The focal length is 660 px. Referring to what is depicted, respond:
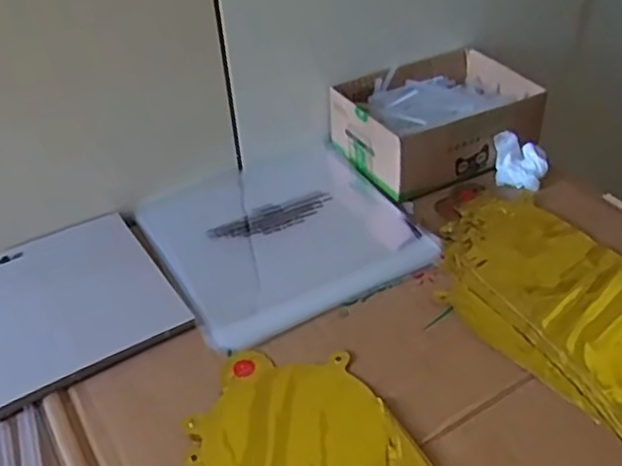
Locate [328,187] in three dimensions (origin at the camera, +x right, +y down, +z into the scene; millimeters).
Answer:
(21, -49, 719)

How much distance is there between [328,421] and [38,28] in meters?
0.398

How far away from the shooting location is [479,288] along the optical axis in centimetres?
53.3

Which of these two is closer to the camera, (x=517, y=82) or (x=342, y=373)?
(x=342, y=373)

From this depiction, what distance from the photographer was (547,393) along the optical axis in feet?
1.474

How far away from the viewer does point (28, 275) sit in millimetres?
591

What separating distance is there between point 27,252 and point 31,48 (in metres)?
0.171

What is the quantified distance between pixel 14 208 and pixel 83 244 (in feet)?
0.229

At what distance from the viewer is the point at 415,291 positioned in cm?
53.8

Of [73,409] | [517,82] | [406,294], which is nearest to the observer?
[73,409]

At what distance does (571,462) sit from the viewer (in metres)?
0.412

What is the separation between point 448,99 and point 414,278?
0.248 metres

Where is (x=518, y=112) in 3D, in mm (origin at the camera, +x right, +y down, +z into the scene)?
(206, -119, 643)

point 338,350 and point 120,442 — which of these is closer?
point 120,442

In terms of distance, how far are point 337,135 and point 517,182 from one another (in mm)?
190

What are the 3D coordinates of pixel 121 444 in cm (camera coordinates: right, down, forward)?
(-12.2, 13.8, 44.1)

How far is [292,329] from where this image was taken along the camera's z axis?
1.696ft

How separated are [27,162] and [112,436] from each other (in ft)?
0.928

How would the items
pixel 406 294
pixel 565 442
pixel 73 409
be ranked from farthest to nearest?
pixel 406 294, pixel 73 409, pixel 565 442

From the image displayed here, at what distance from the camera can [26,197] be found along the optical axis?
62.0cm

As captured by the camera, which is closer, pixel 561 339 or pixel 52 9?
pixel 561 339

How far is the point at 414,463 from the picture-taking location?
41.2cm

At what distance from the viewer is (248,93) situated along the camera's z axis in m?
0.708
